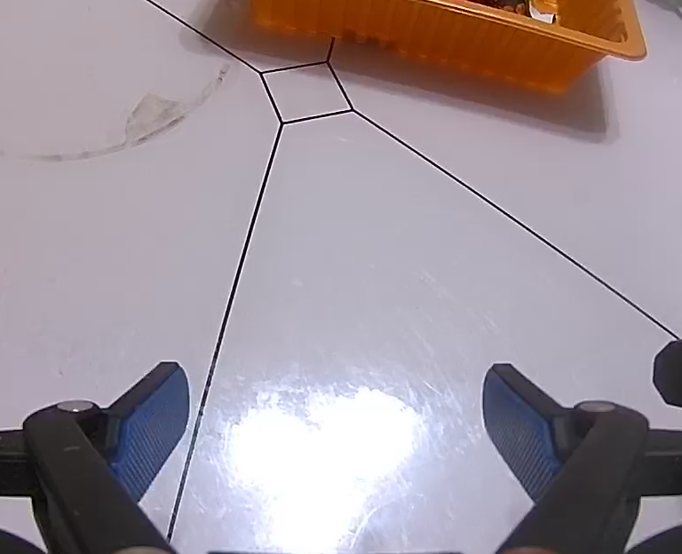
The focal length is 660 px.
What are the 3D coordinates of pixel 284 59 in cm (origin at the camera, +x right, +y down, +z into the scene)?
(-3.6, -13.9, 40.9)

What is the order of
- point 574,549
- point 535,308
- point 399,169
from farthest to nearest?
1. point 399,169
2. point 535,308
3. point 574,549

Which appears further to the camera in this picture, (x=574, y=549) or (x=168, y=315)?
(x=168, y=315)

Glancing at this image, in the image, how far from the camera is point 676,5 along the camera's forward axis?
20.03 inches

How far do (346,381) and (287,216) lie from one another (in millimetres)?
96

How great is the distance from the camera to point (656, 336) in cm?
33.9

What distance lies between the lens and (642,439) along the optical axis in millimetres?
87

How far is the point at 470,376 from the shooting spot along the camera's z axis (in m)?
0.31

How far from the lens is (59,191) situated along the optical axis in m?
0.34

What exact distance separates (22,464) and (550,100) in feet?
1.35

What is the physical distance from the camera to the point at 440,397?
0.31 meters

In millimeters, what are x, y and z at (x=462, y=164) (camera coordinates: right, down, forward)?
(71, -65, 381)

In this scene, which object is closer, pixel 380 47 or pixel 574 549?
pixel 574 549

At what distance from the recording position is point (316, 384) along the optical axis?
0.30 m

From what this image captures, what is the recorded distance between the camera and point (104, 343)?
0.30m

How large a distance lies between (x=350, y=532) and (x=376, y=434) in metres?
0.05

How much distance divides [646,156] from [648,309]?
0.12 m

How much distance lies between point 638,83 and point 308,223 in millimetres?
286

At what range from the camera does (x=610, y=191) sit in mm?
388

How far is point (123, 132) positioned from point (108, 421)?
293 millimetres

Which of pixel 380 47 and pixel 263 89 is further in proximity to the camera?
pixel 380 47

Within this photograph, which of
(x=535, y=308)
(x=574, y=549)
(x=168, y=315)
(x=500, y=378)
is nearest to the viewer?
(x=574, y=549)

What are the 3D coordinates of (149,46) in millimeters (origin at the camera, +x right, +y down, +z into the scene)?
(-125, -148, 400)
